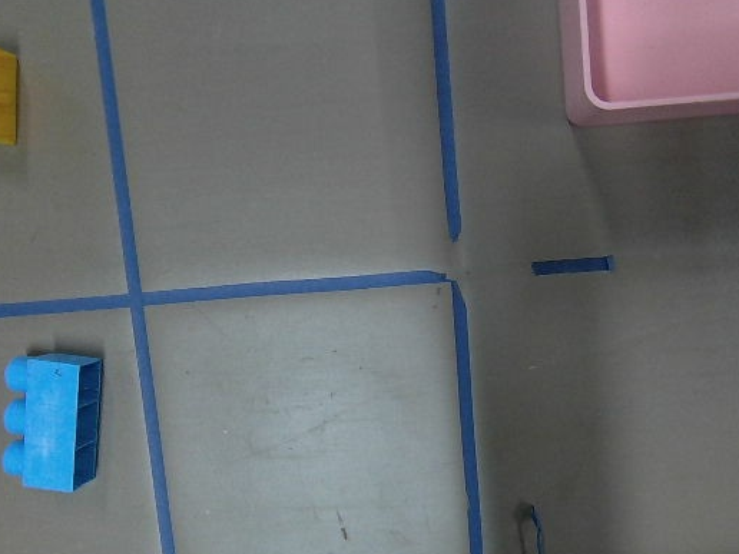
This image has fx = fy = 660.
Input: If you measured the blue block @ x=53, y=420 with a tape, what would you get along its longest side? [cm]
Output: Roughly 10.0 centimetres.
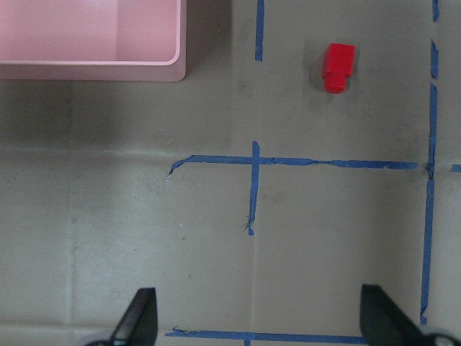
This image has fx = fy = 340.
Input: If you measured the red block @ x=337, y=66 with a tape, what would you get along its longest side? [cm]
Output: Roughly 6.1 centimetres.
